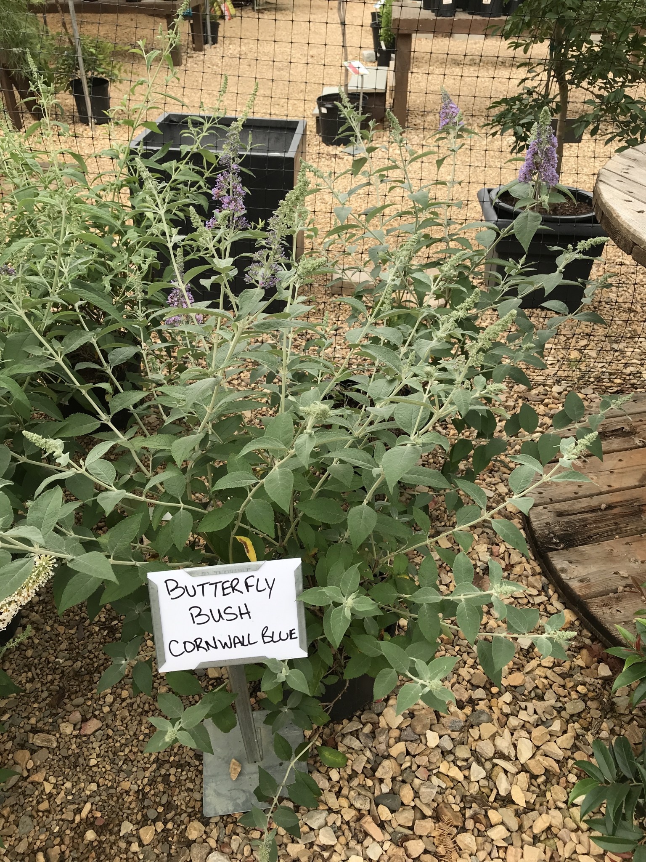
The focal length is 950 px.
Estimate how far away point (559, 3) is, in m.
2.673
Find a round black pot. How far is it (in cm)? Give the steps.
Location: (546, 216)
Edges: (492, 205), (594, 212)
Size in pixels = sqrt((594 - 492)^2 + (212 - 205)^2) = 102 px
Real size: about 32.0 cm
Depth = focal length * real size / size in pixels = 950 * 32.0 / 102 = 298.0 cm
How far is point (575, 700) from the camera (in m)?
1.897
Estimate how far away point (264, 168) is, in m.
2.766
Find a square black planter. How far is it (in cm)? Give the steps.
Location: (259, 162)
Edges: (142, 133), (287, 191)
Size in pixels = sqrt((287 - 142)^2 + (191 - 133)^2) = 156 px
Real size: about 47.1 cm
Depth = focal length * real size / size in pixels = 950 * 47.1 / 156 = 286.8 cm
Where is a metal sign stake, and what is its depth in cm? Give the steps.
Location: (244, 714)
Edges: (234, 665), (256, 762)
Size in pixels = sqrt((256 - 234)^2 + (762 - 665)^2) = 99 px
Real size: about 17.5 cm
Depth = focal length * real size / size in pixels = 950 * 17.5 / 99 = 167.9 cm
